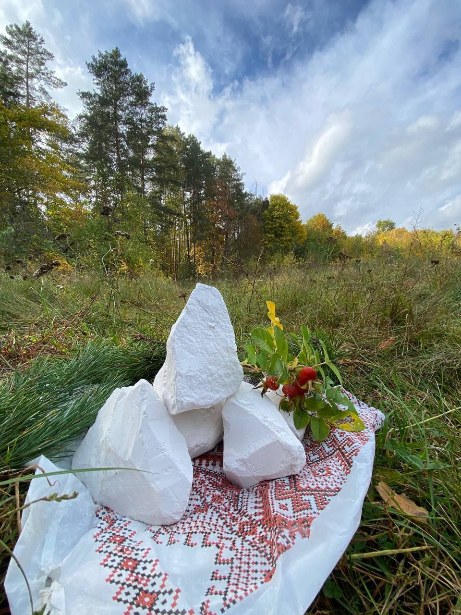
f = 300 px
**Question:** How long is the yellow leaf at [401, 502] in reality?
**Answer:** 2.1 inches

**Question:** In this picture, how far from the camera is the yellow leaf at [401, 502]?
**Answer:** 10.1 inches

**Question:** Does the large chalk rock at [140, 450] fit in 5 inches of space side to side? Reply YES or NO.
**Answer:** YES

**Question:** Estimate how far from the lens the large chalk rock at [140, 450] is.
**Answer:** 9.2 inches

